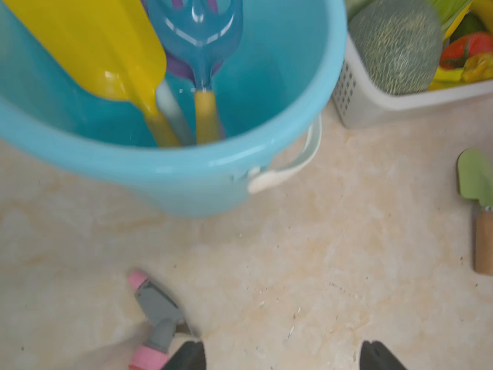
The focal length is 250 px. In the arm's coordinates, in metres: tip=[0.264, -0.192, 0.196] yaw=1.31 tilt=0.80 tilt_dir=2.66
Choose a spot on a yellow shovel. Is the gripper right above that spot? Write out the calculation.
Yellow shovel: at (80, 36)
Going straight down, the gripper lands at: (236, 308)
Offset right in the picture: about -0.117 m
Offset up in the picture: about 0.162 m
Picture right, in the arm's axes = (cos(yaw), sin(yaw)) = (cos(1.31), sin(1.31)) = (0.258, 0.966)
Picture up, in the arm's axes = (-sin(yaw), cos(yaw)) = (-0.966, 0.258)
Move = offset right * picture right + offset up * picture up = -0.117 * (0.258, 0.966) + 0.162 * (-0.966, 0.258) = (-0.187, -0.071) m
Goal = tip + move = (0.264, -0.192) + (-0.187, -0.071) = (0.077, -0.263) m
Distance to move = sqrt((-0.187)^2 + (-0.071)^2) = 0.200 m
Lined up (within 0.02 m)? 0.200 >= 0.02, so no
